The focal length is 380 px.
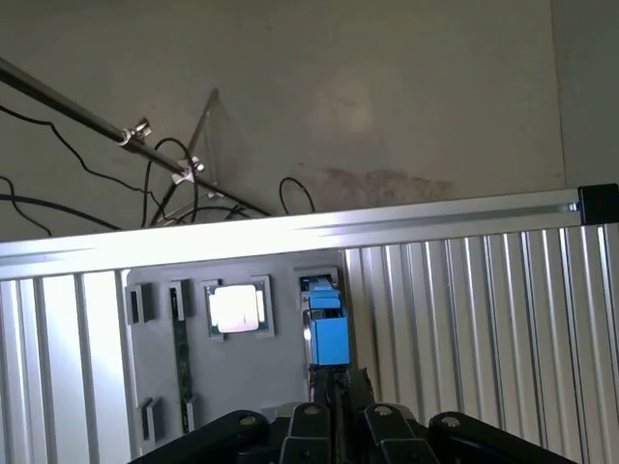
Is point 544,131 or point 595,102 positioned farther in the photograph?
point 544,131

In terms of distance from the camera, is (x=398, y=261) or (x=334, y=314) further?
(x=398, y=261)

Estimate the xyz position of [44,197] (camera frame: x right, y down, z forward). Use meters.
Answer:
(-0.858, -0.126, 1.221)

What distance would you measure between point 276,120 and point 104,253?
0.94m

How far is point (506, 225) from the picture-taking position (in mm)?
377

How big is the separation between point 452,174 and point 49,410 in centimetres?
118.1

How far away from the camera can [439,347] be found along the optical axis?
14.70 inches

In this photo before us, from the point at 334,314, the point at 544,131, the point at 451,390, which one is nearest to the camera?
the point at 334,314

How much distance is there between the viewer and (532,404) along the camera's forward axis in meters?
0.37

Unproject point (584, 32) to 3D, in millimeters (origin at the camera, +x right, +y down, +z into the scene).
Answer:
(843, -624, 1152)

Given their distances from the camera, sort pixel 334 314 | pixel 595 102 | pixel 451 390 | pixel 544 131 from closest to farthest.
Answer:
1. pixel 334 314
2. pixel 451 390
3. pixel 595 102
4. pixel 544 131

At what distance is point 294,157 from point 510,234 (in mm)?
908

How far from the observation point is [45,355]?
1.198 ft

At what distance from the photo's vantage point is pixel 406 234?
374 millimetres

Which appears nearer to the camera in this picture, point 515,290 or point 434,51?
point 515,290

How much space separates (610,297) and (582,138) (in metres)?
1.03

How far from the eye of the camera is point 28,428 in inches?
14.27

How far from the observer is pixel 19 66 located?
1.23 meters

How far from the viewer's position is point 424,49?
1247 millimetres

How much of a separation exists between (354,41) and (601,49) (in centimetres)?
72.3

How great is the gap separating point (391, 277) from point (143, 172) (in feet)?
3.54

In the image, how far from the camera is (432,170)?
1.23 meters

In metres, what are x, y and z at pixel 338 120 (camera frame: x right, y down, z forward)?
(0.097, -0.375, 1.226)
